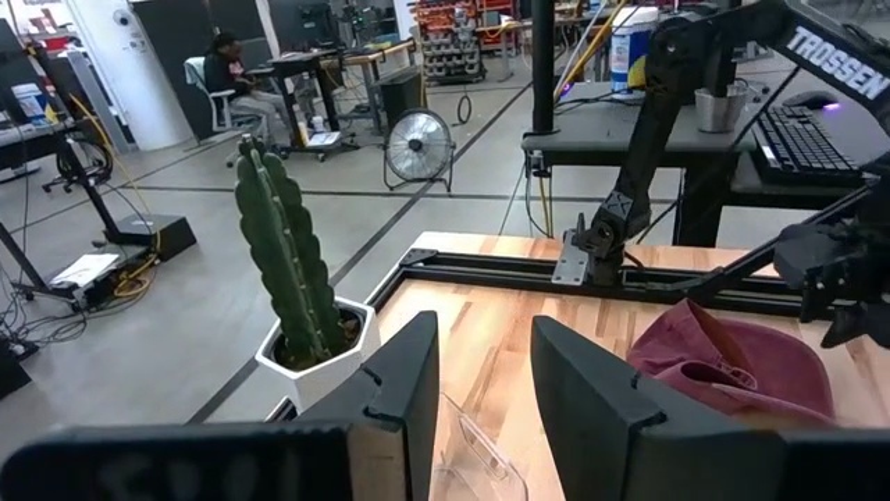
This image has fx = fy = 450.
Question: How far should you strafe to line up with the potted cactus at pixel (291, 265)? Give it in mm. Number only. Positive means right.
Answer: -172

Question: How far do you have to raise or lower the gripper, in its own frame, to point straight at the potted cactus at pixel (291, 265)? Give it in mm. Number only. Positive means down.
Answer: 112

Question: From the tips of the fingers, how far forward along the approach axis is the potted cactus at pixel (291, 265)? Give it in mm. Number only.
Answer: 331

